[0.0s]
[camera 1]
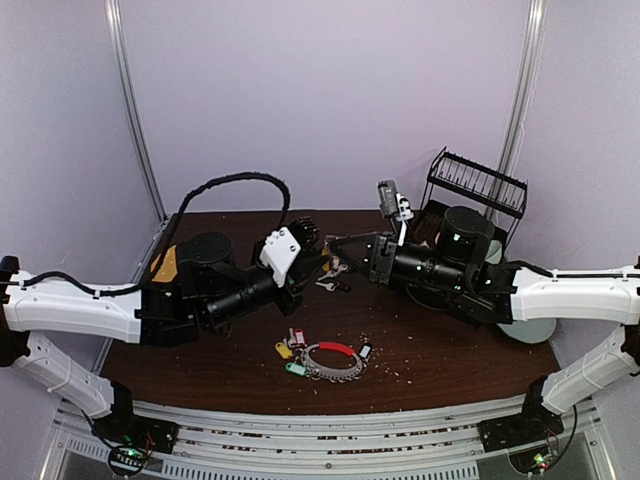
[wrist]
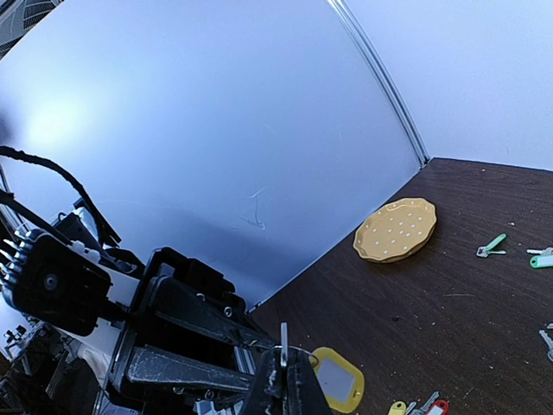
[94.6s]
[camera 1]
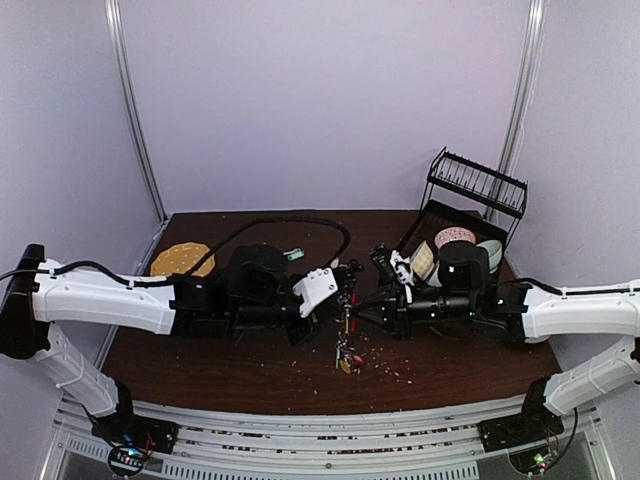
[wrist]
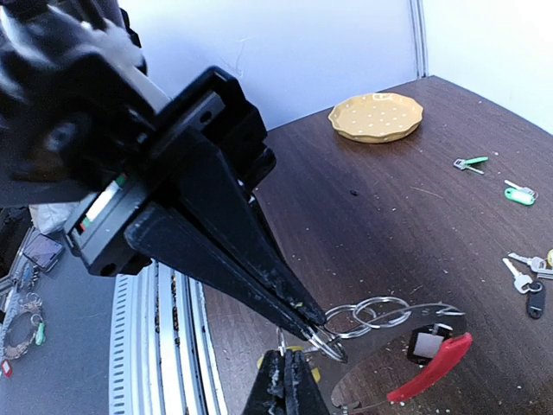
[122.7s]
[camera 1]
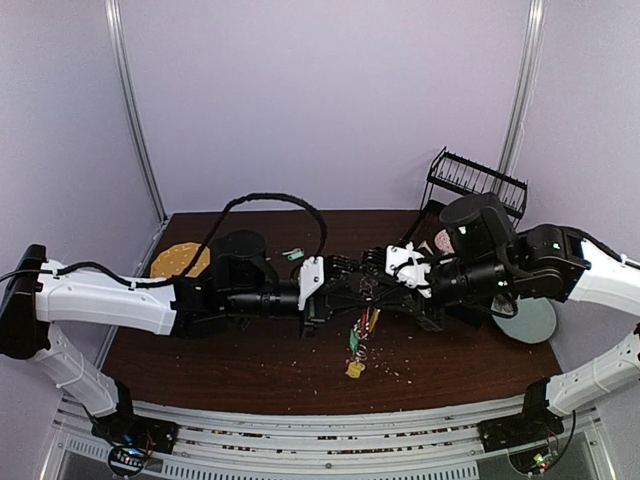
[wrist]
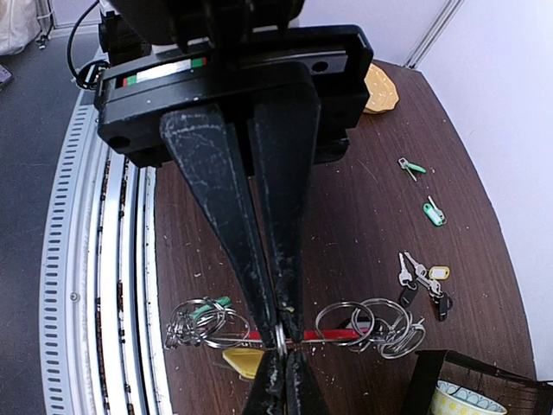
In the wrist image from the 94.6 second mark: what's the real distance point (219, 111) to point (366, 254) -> Somewhere around 0.286 metres.
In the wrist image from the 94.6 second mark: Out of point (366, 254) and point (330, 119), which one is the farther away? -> The farther one is point (330, 119).
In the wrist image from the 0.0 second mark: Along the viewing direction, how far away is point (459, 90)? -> Close to 0.548 metres.
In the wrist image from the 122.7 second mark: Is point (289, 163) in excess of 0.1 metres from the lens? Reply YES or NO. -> NO
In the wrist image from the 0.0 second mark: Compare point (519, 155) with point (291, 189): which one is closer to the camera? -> Point (519, 155), by the look of it.
